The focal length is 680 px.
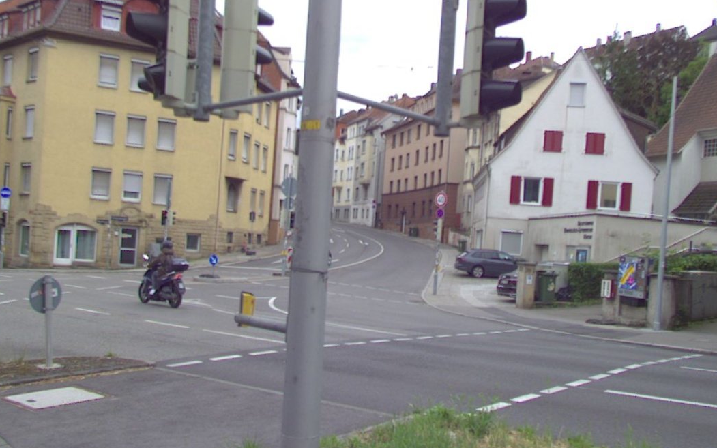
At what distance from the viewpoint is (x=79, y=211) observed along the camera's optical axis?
3864 centimetres

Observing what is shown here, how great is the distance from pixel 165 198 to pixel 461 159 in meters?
34.6

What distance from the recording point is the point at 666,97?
2671 inches

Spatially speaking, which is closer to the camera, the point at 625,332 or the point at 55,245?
the point at 625,332

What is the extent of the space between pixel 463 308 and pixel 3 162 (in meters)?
31.0

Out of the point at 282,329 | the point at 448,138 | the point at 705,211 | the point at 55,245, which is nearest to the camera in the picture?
the point at 282,329

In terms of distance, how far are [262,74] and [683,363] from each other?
813 cm

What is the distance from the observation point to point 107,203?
1545 inches

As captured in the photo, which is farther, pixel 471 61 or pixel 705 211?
pixel 705 211

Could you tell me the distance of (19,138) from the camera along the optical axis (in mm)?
39473

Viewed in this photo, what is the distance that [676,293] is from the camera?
54.5 feet

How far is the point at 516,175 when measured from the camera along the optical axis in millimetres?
39801

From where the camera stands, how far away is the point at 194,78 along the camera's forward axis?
4364 mm

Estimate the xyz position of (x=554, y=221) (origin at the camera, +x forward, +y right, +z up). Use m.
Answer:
(36.02, 10.25, 0.08)

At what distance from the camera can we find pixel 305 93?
11.7 feet

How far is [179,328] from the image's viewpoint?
11177 mm

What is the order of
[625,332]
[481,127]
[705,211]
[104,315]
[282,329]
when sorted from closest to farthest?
[282,329] → [104,315] → [625,332] → [705,211] → [481,127]

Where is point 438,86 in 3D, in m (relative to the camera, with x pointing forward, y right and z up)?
(4.46, 0.51, 0.86)

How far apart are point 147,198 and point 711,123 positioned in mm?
37219

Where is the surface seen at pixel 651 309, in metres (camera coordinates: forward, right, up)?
(16.99, 7.23, -2.05)

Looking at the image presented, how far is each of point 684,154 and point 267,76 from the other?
4856 cm

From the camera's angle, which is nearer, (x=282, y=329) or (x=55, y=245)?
(x=282, y=329)

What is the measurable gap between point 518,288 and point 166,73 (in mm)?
22239
